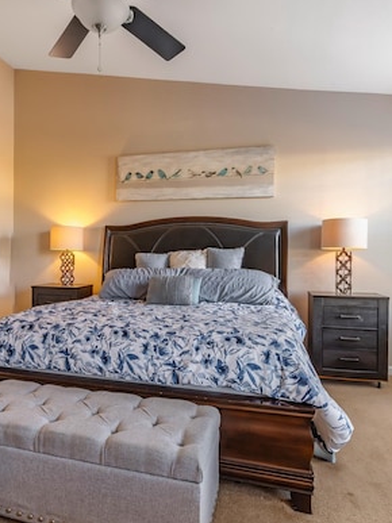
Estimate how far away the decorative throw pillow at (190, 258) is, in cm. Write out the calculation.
Endpoints: (168, 259), (206, 259)
Real span ≈ 37.4 cm
Apparent span = 206 - 168 = 38 px
Focal length ≈ 380 px
Distance = focal length × real span / apparent span = 380 × 37.4 / 38 = 374.0 cm
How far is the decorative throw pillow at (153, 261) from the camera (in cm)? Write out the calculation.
Endpoints: (135, 259), (168, 261)
Real span ≈ 33.5 cm
Apparent span = √((168 - 135)² + (261 - 259)²) = 33 px
Distance = focal length × real span / apparent span = 380 × 33.5 / 33 = 385.8 cm
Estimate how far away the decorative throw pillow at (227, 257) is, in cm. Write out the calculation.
Endpoints: (206, 258), (243, 258)
Real span ≈ 35.8 cm
Apparent span = 243 - 206 = 37 px
Distance = focal length × real span / apparent span = 380 × 35.8 / 37 = 367.7 cm
